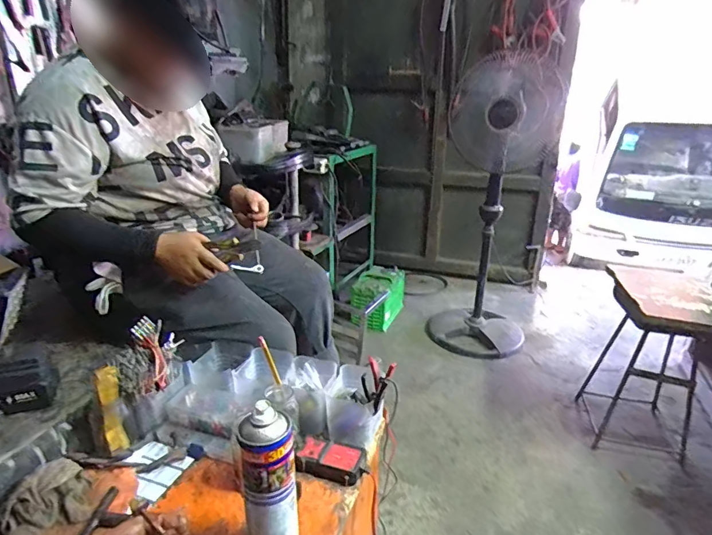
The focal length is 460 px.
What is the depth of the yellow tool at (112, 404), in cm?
73.4
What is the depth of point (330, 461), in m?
0.73
